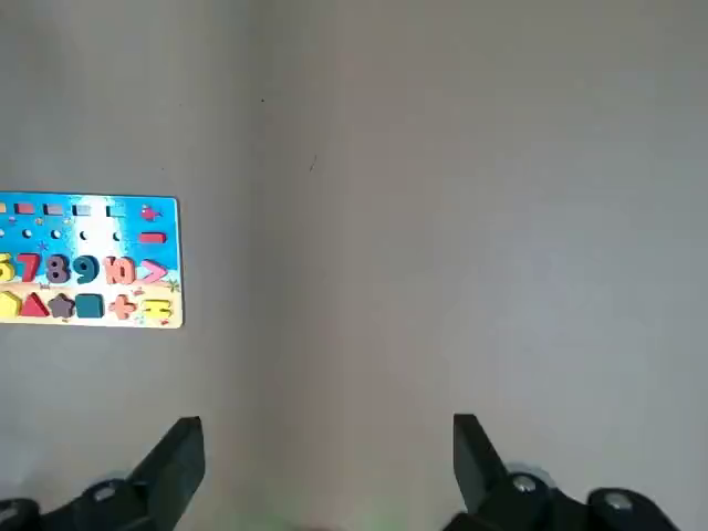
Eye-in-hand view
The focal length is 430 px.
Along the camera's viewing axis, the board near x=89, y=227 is fifty-six centimetres out.
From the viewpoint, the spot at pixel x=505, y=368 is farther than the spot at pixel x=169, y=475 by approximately forty-seven centimetres.
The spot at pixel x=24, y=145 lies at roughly fifty-five centimetres from the camera.
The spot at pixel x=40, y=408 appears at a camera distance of sixty-two centimetres.
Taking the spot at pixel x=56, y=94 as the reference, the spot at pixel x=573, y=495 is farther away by nine centimetres.
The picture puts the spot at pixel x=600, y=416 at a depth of sixty centimetres.
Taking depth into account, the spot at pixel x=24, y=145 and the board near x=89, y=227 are thirteen centimetres apart.
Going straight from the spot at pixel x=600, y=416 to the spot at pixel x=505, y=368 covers sixteen centimetres.
